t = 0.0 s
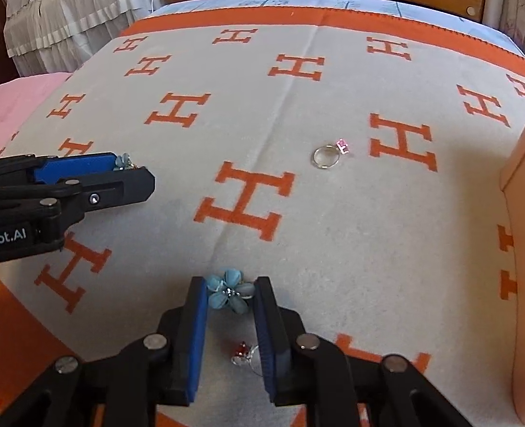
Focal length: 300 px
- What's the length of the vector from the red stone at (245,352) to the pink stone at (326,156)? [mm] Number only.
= 119
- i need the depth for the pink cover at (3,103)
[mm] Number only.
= 692
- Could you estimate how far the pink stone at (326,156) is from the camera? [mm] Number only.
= 173
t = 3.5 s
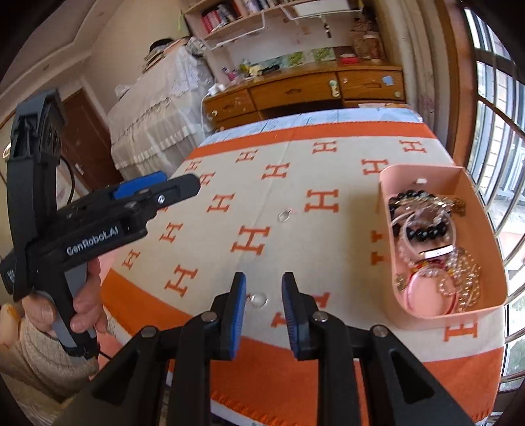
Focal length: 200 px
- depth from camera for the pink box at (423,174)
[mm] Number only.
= 183
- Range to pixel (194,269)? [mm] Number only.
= 265
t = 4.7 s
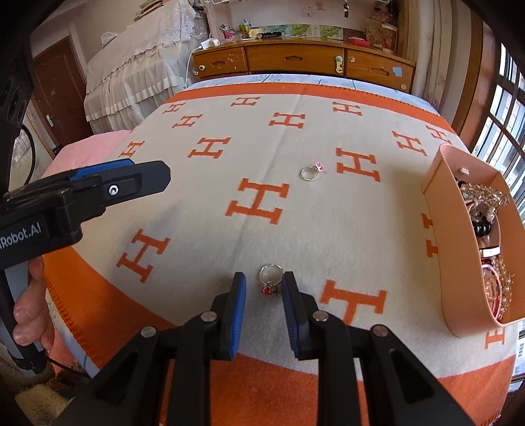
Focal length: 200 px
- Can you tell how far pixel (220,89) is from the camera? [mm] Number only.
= 372
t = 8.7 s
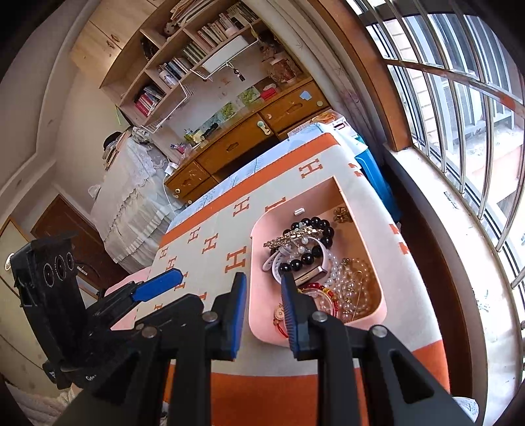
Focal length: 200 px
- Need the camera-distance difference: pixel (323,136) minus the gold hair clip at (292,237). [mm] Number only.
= 191
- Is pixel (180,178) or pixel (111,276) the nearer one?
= pixel (180,178)
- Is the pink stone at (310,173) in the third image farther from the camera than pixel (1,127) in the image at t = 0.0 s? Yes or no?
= No
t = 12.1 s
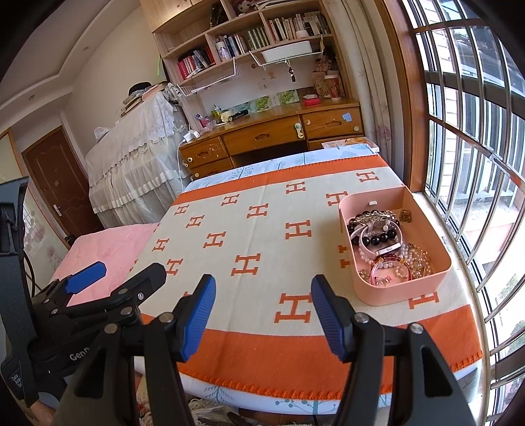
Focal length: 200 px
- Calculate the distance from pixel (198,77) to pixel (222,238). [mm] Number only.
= 1420
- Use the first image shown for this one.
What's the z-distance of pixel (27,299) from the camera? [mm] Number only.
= 138
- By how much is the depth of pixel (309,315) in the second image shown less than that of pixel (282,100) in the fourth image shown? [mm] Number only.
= 783
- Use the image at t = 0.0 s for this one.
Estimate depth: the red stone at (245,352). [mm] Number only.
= 113
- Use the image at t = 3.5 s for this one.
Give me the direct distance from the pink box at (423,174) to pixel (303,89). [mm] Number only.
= 922
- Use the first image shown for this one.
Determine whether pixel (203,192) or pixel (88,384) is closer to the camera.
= pixel (88,384)
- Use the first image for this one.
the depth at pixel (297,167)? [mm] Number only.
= 170
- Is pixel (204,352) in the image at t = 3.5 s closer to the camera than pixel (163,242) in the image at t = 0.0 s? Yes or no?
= Yes
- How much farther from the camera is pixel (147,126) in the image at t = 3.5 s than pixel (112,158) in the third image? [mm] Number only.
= 1018
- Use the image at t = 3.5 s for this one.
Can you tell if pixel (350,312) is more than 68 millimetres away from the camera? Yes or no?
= Yes
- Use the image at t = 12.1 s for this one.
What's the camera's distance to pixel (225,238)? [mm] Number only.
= 403
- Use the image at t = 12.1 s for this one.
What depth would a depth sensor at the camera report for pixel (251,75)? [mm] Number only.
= 1259
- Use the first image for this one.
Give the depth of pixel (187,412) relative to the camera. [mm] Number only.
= 102
